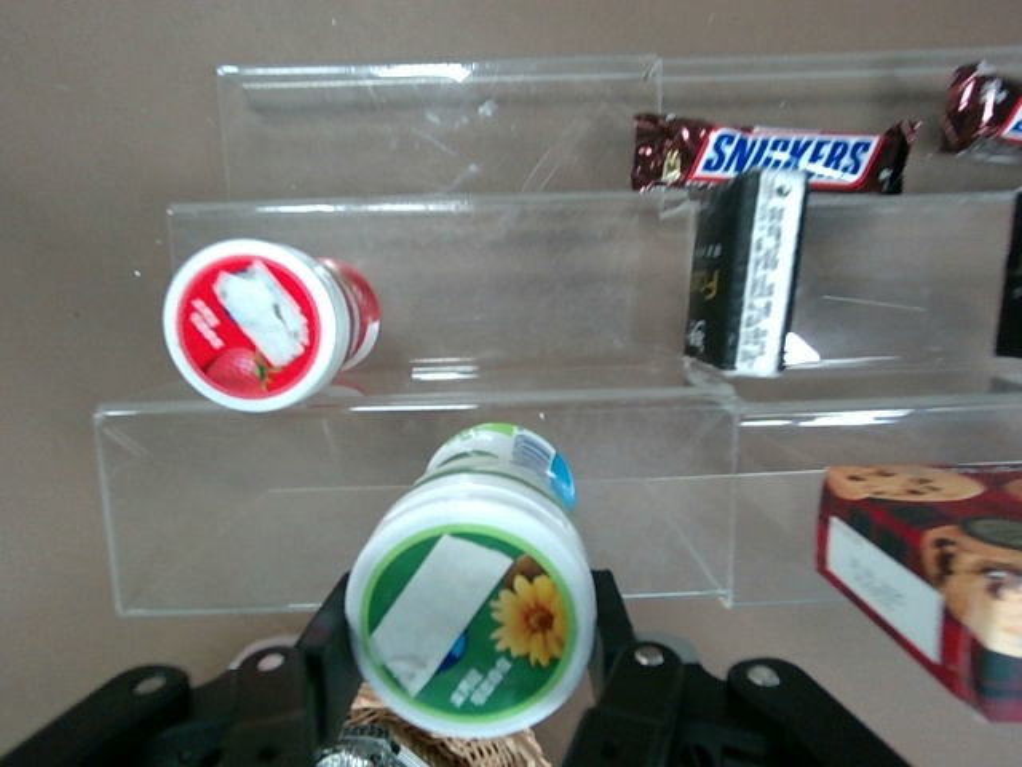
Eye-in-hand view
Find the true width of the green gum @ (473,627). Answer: 5.2 centimetres
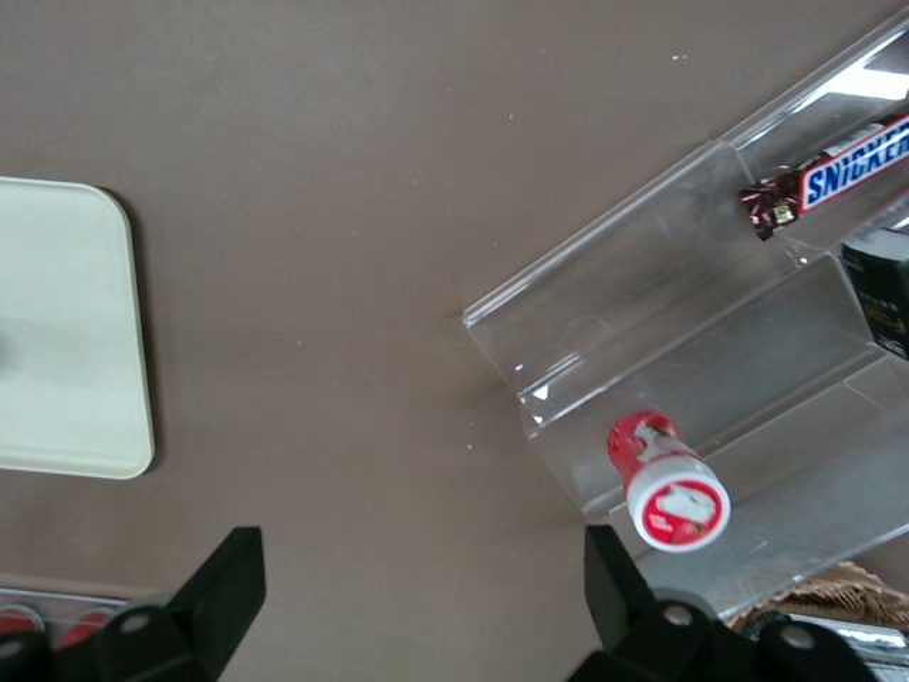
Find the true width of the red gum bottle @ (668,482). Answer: 5.3 centimetres
